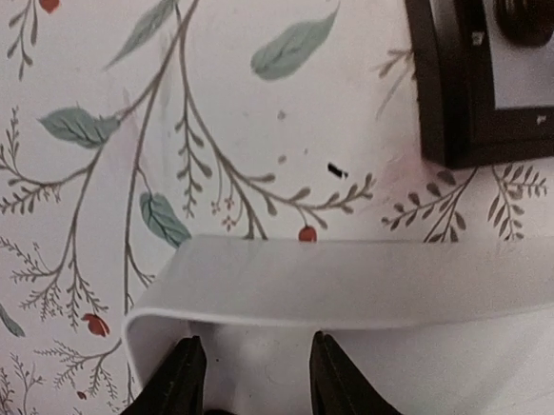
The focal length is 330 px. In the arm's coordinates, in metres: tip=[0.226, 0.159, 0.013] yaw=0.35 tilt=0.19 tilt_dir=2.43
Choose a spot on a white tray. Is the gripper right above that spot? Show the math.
White tray: pixel (483, 326)
Where the gripper would land: (257, 333)
Error right in the picture ≈ 0.086 m
Error up in the picture ≈ -0.004 m
Picture right, in the arm's axes = (cos(yaw), sin(yaw)) = (cos(0.35), sin(0.35)) = (0.939, 0.343)
Picture up, in the arm's axes = (-sin(yaw), cos(yaw)) = (-0.343, 0.939)
Move = error right × picture right + error up × picture up = 0.086 × (0.939, 0.343) + (-0.004) × (-0.343, 0.939) = (0.082, 0.026) m
Target = tip + move = (0.226, 0.159) + (0.082, 0.026) = (0.308, 0.185) m
Length of the move = √(0.082² + 0.026²) = 0.086 m
Lined up (within 0.02 m)? 0.086 ≥ 0.02, so no
